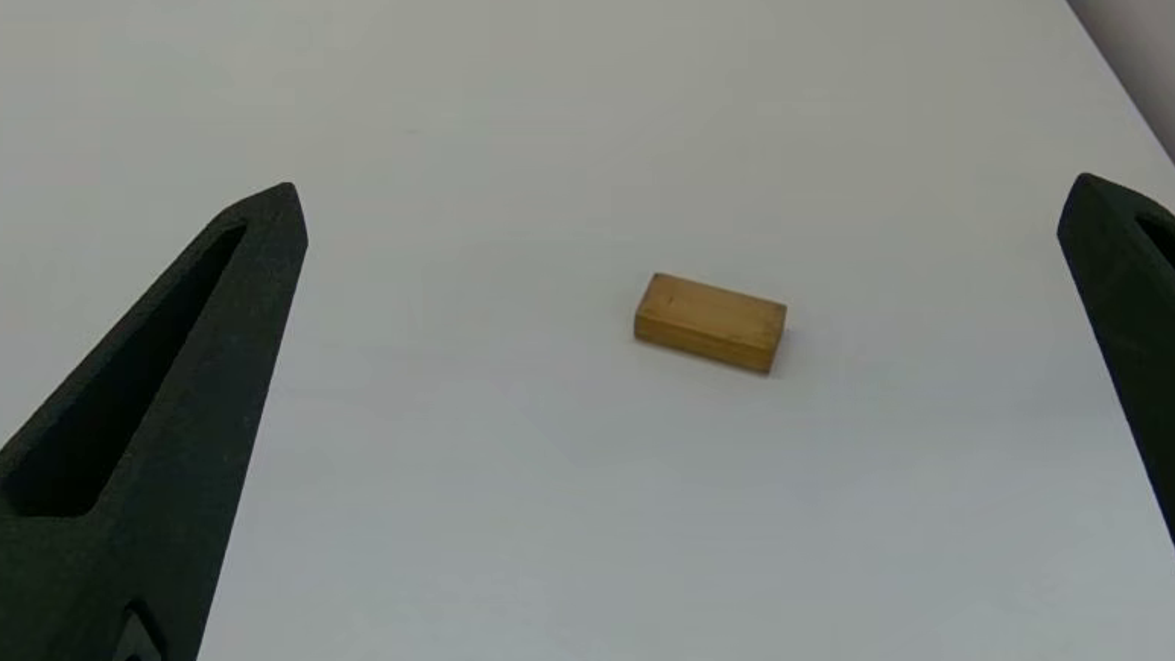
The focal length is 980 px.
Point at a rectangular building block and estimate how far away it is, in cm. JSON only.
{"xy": [704, 319], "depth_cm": 37.3}
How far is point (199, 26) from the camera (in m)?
0.588
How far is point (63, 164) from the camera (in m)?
0.484
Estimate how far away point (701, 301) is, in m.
0.380
